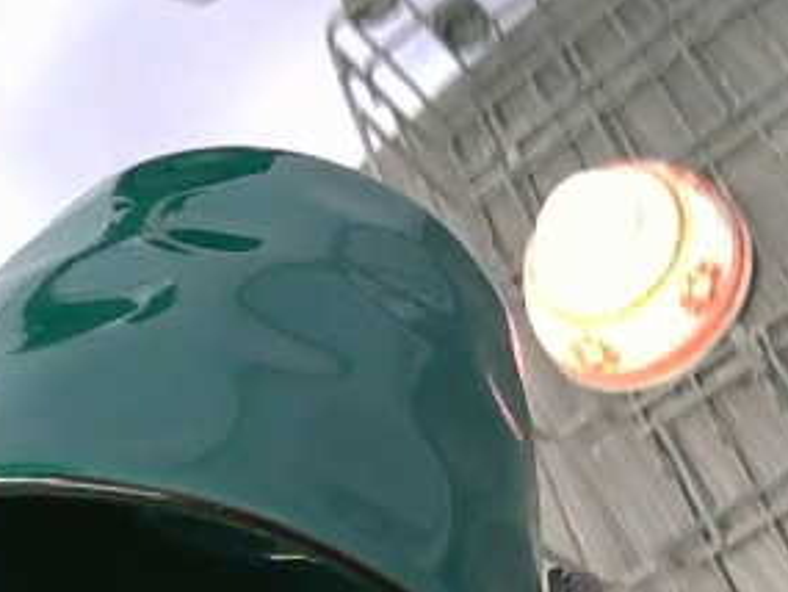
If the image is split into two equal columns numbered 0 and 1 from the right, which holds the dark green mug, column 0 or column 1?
column 1

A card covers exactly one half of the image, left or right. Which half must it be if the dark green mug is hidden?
left

